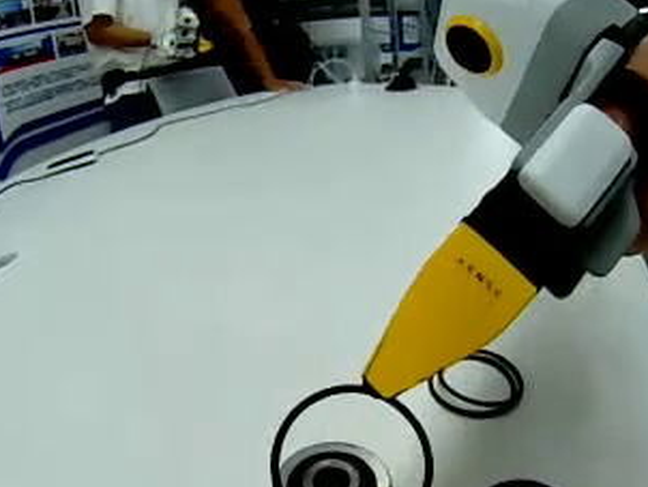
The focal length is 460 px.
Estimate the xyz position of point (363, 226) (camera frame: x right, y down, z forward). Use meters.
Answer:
(0.034, -0.015, 0.390)

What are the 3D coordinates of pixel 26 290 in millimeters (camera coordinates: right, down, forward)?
(-262, 30, 341)

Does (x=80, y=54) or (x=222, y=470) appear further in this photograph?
(x=80, y=54)

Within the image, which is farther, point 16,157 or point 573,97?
point 16,157

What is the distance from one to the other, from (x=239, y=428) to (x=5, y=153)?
2.408 meters

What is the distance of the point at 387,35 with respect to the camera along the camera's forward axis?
9.561ft

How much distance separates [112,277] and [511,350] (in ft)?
0.985

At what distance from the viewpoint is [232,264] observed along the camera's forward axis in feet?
1.125

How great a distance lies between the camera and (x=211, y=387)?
0.219 m

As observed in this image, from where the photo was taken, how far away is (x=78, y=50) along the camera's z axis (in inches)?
85.79

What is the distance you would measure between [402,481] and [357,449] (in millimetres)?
25

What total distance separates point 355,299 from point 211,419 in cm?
12.4

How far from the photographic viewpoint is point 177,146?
82.2cm

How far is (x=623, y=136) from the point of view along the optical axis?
3.94 inches

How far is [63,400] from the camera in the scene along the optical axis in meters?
0.212

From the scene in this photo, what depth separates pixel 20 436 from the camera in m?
0.187

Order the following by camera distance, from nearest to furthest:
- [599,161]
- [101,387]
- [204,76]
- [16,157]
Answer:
[599,161] < [101,387] < [204,76] < [16,157]

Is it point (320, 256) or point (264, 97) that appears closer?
point (320, 256)

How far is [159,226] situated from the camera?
0.436 metres

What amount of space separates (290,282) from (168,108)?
138.4cm

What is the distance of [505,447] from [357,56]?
2.520m

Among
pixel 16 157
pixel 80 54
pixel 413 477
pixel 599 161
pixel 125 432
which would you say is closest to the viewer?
pixel 599 161

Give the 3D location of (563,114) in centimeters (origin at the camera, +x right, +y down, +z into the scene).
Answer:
(6.6, -3.9, 11.3)
